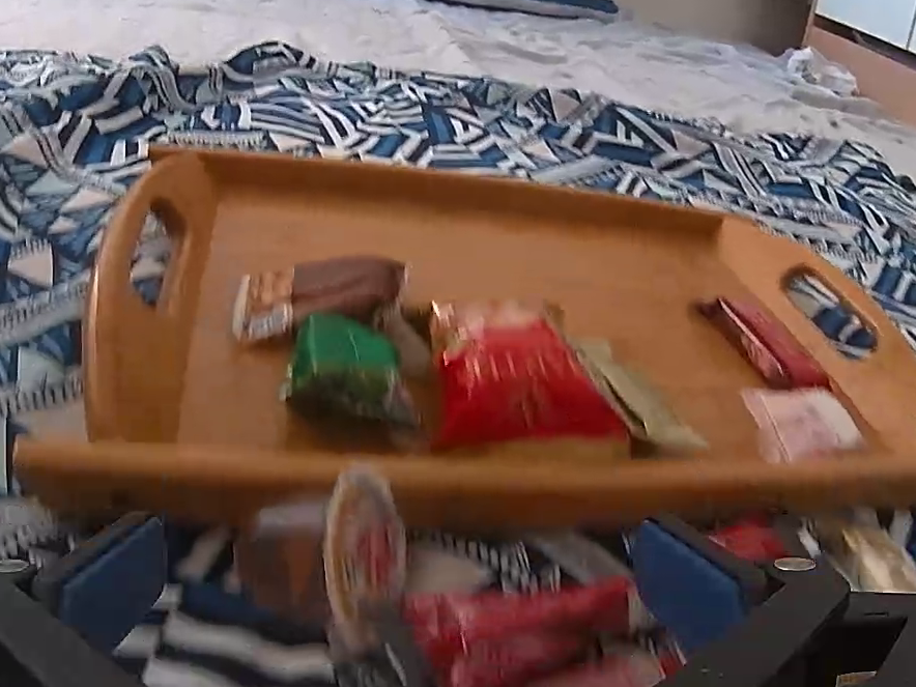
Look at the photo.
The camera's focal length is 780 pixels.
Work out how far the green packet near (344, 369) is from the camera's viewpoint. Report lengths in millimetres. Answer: 240 mm
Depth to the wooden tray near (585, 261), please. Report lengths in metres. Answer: 0.409 m
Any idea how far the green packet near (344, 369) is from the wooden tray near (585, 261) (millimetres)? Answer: 211 mm
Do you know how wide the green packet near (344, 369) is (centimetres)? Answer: 3.5 cm
